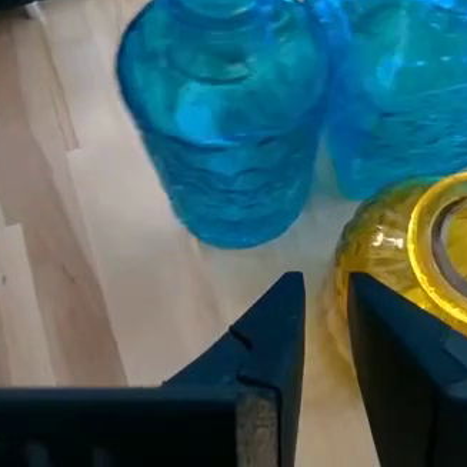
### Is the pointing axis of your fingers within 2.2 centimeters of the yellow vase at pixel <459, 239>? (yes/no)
no

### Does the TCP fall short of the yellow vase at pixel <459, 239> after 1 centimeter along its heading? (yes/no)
yes

